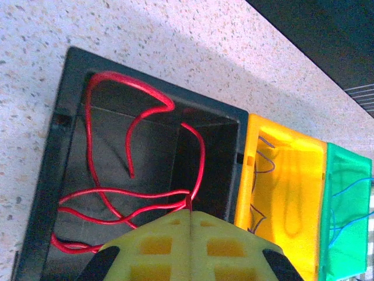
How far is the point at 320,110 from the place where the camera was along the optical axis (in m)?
0.376

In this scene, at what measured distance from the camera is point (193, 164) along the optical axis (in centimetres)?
18.7

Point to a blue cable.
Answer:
[350, 187]

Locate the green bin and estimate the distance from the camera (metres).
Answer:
[345,246], 0.263 metres

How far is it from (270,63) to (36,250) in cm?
31.2

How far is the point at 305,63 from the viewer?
353mm

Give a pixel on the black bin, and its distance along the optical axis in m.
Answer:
[50,175], 0.097 m

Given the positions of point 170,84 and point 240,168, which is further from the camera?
point 240,168

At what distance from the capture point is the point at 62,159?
10.0cm

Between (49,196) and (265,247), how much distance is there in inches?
3.47

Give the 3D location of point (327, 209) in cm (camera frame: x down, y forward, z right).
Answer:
(5.8, 19.0, 11.9)

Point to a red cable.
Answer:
(201, 153)

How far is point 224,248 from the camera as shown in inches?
2.80

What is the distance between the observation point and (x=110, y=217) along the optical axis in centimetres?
18.3

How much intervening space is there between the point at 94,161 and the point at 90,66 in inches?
3.50

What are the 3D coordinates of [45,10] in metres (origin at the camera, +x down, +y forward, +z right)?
(-0.094, 0.162, -0.102)

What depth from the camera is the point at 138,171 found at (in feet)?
0.639

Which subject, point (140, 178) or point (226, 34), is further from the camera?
point (226, 34)

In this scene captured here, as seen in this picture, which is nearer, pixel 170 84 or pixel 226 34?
pixel 170 84

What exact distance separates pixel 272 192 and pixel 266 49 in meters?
0.190

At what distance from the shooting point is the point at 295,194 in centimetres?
20.9
